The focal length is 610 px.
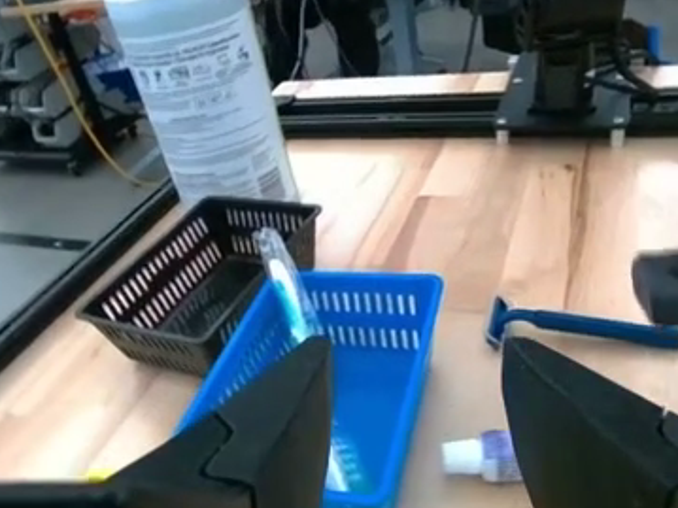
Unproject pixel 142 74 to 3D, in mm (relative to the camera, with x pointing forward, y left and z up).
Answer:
(495, 156, 143)

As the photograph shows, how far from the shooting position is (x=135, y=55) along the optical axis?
484 mm

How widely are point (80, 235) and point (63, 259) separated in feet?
0.571

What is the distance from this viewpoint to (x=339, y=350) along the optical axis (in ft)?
1.317

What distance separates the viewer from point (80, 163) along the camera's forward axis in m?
3.097

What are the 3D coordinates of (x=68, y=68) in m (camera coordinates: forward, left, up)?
(2.996, 1.296, 0.889)

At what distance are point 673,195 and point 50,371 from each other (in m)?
0.498

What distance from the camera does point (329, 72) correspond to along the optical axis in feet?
8.376

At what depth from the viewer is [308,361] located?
94 millimetres

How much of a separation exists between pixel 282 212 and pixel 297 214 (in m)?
0.015

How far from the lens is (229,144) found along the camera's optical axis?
521mm

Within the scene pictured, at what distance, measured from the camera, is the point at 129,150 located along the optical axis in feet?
10.677

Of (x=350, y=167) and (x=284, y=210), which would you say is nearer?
(x=284, y=210)

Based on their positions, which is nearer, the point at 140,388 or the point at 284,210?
the point at 140,388

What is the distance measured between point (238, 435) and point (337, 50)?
260.1 centimetres

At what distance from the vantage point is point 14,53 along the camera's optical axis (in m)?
2.865

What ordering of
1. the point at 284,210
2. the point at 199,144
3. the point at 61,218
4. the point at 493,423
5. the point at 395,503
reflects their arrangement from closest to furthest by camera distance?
the point at 395,503
the point at 493,423
the point at 284,210
the point at 199,144
the point at 61,218
